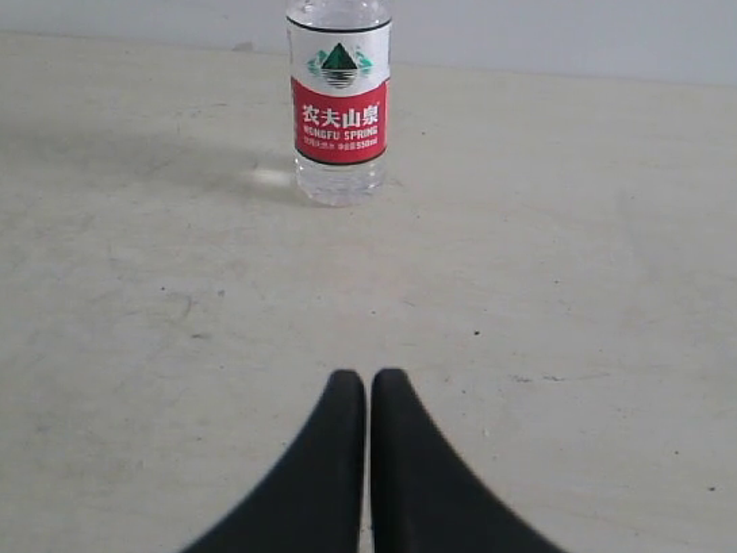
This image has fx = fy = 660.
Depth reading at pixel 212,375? 34.5 cm, roughly.
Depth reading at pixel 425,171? 50.2 cm, roughly.
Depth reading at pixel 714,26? 58.6 cm, roughly.
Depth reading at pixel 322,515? 7.4 cm, roughly.
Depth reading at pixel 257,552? 6.6 cm, roughly.
